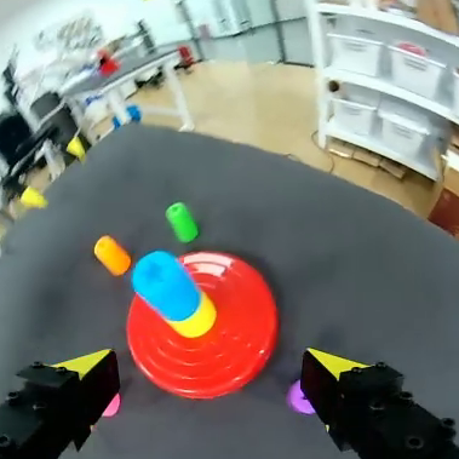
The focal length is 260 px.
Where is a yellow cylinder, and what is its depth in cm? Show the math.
Position in the image: (199, 323)
Opposite edges: (178, 332), (212, 304)
Size in the image = √((212 − 178)² + (332 − 304)²) = 44 px
Actual size ≈ 4.3 cm
Distance from the camera = focal length × actual size ÷ size in the image = 260 × 4.3 ÷ 44 = 25.4 cm
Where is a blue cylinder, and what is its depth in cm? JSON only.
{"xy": [164, 283], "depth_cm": 18.1}
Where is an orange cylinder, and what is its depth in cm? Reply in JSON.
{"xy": [109, 253], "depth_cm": 32.3}
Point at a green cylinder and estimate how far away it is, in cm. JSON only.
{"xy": [182, 223], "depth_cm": 33.1}
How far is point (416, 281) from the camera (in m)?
0.249
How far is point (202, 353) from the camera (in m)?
0.246
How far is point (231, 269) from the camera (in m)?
0.290
